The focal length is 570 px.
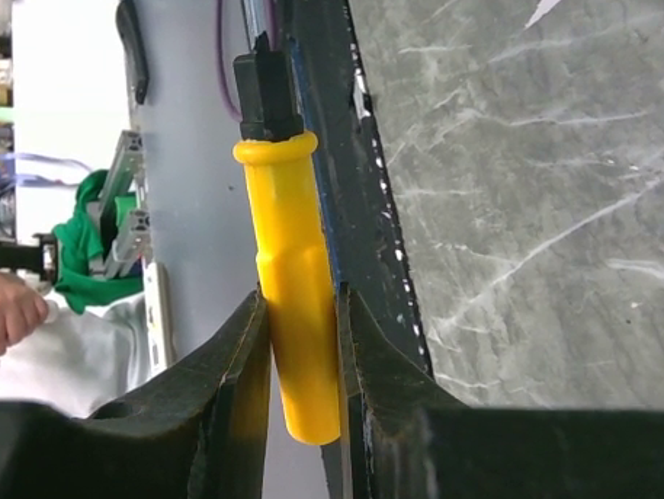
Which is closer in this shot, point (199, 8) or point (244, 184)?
point (244, 184)

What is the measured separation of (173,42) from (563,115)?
54.6 cm

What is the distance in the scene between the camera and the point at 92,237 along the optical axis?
96.4cm

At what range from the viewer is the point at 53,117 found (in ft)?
7.739

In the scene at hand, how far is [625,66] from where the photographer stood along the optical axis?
185 millimetres

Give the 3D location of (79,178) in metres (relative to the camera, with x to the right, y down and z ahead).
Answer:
(-1.042, -0.294, 2.330)

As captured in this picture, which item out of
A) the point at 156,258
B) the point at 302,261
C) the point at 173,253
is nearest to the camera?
the point at 302,261

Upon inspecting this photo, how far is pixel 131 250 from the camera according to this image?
81.1cm

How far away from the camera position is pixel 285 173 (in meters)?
0.127

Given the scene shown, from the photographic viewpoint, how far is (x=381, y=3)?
30.2 cm

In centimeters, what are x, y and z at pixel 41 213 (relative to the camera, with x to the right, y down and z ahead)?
(-115.7, -14.5, 225.1)

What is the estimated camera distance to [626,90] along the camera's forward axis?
185mm

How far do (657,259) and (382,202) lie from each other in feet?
0.484

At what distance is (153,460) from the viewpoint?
0.039 meters

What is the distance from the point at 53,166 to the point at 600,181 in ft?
8.098

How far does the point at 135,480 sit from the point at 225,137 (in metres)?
0.484

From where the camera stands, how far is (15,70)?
2.358 meters

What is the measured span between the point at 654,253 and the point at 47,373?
965mm

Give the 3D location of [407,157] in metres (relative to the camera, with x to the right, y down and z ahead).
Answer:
(0.038, -0.046, 0.286)

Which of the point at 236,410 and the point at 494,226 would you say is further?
the point at 494,226

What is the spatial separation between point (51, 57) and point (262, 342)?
273.2 cm

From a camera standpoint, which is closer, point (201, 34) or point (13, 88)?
point (201, 34)

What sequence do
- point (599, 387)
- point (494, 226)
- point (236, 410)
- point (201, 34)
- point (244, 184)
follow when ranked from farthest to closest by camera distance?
point (201, 34) > point (244, 184) > point (494, 226) > point (599, 387) > point (236, 410)
